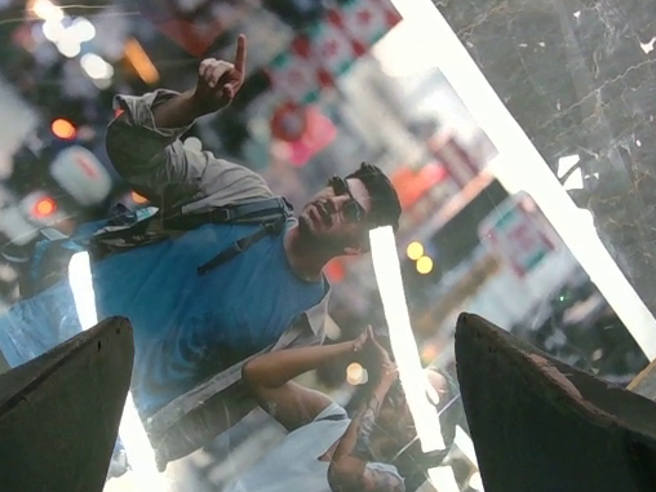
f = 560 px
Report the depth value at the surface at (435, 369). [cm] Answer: 28.4 cm
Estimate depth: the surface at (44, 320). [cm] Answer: 23.4 cm
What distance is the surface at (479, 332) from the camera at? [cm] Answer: 13.0 cm
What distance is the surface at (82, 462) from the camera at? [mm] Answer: 109 mm
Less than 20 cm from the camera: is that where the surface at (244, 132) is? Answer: Nope
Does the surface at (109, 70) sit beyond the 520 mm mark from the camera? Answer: Nope
